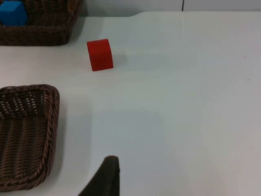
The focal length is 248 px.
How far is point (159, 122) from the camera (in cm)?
46.7
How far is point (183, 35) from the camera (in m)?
0.640
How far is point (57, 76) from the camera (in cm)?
56.2
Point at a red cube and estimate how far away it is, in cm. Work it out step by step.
Location: (99, 55)
Edge pixels: (97, 40), (103, 70)
Size in the image = √((103 - 97)² + (70 - 40)²) = 31 px
Actual size ≈ 6.6 cm
Distance = focal length × actual size / size in the image = 248 × 6.6 / 31 = 52.8 cm
